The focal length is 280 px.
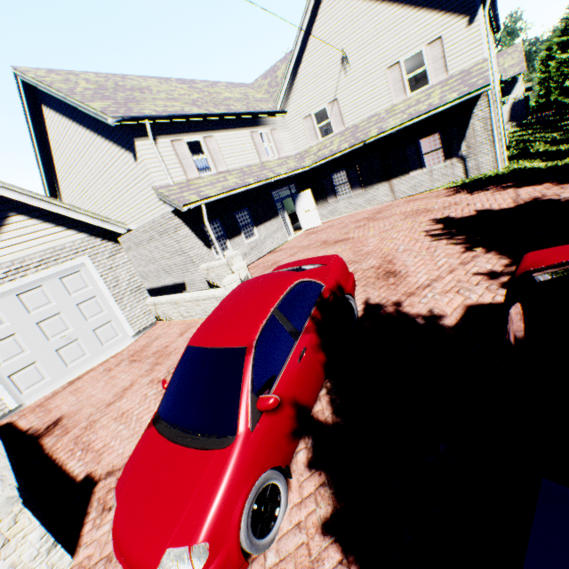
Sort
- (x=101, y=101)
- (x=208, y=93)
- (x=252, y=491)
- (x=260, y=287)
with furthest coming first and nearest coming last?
(x=208, y=93)
(x=101, y=101)
(x=260, y=287)
(x=252, y=491)

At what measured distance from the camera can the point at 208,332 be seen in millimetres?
4020

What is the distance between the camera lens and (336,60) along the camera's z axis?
14.4 meters

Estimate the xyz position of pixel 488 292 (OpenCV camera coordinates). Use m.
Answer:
(3.26, 0.13, 4.55)

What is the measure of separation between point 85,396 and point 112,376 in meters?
0.74

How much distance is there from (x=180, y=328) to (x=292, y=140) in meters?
14.1

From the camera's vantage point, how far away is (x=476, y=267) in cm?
525

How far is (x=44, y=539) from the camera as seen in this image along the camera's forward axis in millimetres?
3660

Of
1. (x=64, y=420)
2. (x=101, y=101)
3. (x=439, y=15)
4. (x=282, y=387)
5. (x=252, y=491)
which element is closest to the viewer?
(x=252, y=491)

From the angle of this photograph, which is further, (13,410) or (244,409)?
(13,410)

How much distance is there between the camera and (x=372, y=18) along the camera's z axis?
42.4ft

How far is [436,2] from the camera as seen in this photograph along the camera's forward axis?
37.9 feet

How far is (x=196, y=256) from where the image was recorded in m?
12.0

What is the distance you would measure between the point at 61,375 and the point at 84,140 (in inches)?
401

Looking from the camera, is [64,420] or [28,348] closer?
[64,420]

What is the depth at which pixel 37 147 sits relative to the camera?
562 inches

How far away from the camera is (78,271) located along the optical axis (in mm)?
8891

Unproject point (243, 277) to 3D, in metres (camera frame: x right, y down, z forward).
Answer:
(-1.14, -0.18, 7.87)

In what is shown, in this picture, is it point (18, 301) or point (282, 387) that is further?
point (18, 301)

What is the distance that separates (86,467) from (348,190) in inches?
821

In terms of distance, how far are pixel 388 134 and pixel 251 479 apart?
1493cm

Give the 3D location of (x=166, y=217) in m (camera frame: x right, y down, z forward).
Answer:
(-4.80, -2.74, 11.60)

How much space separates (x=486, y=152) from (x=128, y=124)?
14.9 metres
